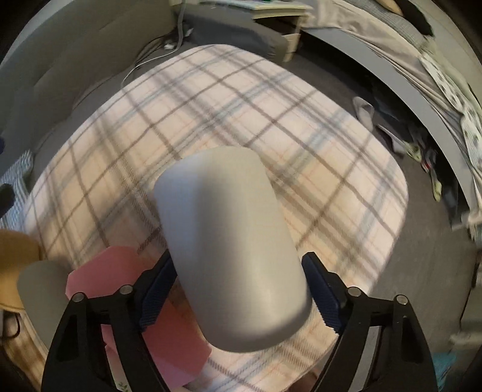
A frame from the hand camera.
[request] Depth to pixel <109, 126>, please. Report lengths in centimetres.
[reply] About 17.2 centimetres.
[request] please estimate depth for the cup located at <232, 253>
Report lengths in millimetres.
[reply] About 76 millimetres.
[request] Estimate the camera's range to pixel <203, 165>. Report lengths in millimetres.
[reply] About 82 millimetres.
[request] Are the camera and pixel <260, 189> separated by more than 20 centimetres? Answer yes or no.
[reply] No.
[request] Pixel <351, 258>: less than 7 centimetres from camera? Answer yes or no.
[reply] No.
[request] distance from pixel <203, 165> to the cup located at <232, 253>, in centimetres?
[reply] About 4.0 centimetres.
